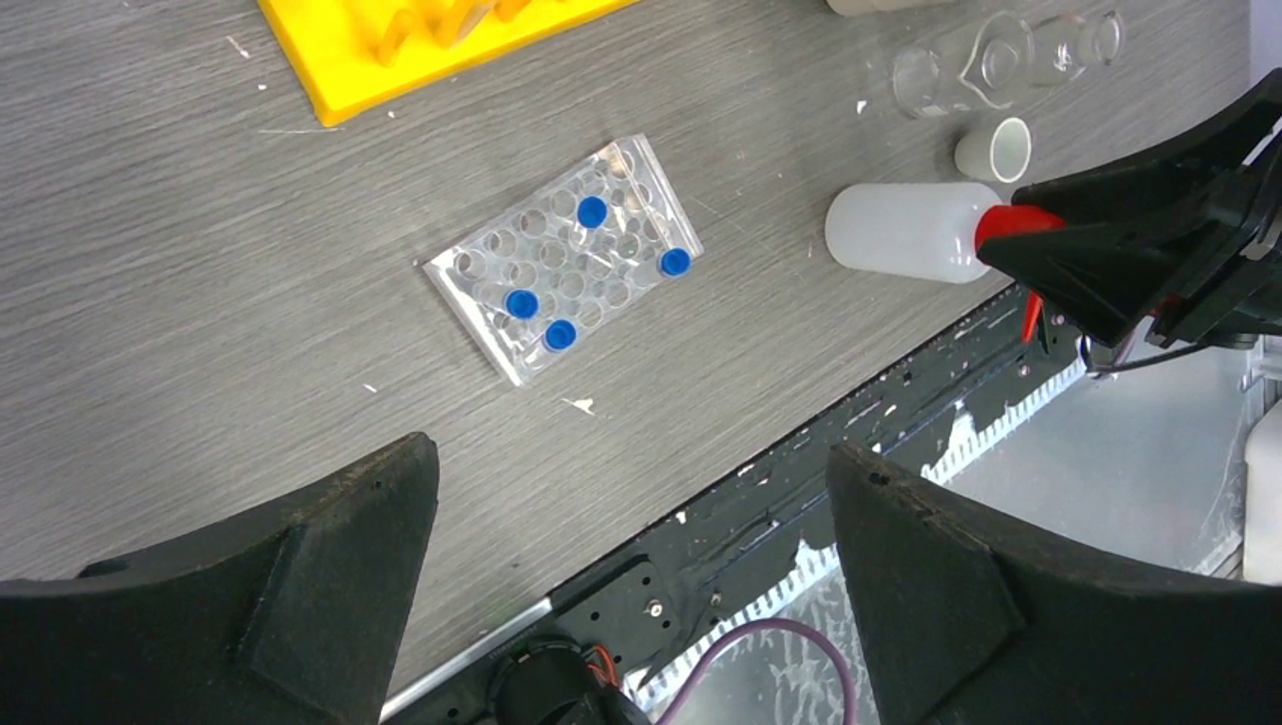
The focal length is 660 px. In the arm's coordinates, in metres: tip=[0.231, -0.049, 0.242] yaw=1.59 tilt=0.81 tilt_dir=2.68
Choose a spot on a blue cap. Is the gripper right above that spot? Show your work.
Blue cap: pixel (594, 210)
Spot straight below the gripper: (452, 333)
Offset right in the picture ≈ 0.052 m
Offset up in the picture ≈ 0.062 m
Picture right, in the arm's axes = (cos(yaw), sin(yaw)) = (cos(1.59), sin(1.59)) = (-0.019, 1.000)
Picture up, in the arm's axes = (-sin(yaw), cos(yaw)) = (-1.000, -0.019)
Move = offset right × picture right + offset up × picture up = 0.052 × (-0.019, 1.000) + 0.062 × (-1.000, -0.019) = (-0.063, 0.051) m
Target = tip + move = (0.231, -0.049) + (-0.063, 0.051) = (0.168, 0.002) m
Distance to move = √((-0.063)² + 0.051²) = 0.081 m
Lined up (within 0.02 m)? 0.081 ≥ 0.02, so no
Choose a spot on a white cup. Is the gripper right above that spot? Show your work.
White cup: pixel (995, 150)
Spot straight below the gripper: (452, 333)
Offset right in the picture ≈ 0.380 m
Offset up in the picture ≈ 0.116 m
Picture right, in the arm's axes = (cos(yaw), sin(yaw)) = (cos(1.59), sin(1.59)) = (-0.019, 1.000)
Picture up, in the arm's axes = (-sin(yaw), cos(yaw)) = (-1.000, -0.019)
Move = offset right × picture right + offset up × picture up = 0.380 × (-0.019, 1.000) + 0.116 × (-1.000, -0.019) = (-0.123, 0.378) m
Target = tip + move = (0.231, -0.049) + (-0.123, 0.378) = (0.108, 0.329) m
Distance to move = √((-0.123)² + 0.378²) = 0.398 m
Lined up (within 0.02 m)? 0.398 ≥ 0.02, so no
